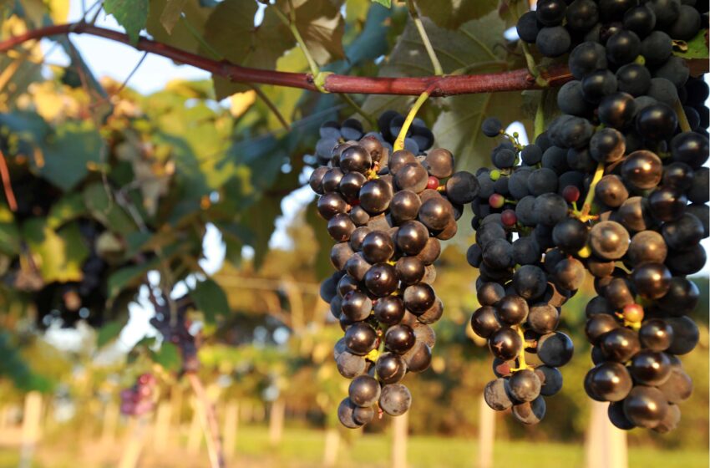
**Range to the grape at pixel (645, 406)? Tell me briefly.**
Looks like 0.357 m.

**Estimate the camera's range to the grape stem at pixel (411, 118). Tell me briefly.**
The depth is 0.449 m.

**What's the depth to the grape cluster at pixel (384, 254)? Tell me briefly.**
I'd say 0.420 m.

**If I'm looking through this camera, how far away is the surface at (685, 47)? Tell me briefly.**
The depth is 0.414 m.

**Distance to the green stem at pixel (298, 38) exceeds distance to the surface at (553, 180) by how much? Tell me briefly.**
Depth difference is 0.101 m.

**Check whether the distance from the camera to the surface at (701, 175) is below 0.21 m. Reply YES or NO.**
NO

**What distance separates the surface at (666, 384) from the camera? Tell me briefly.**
Looks like 0.365 m.

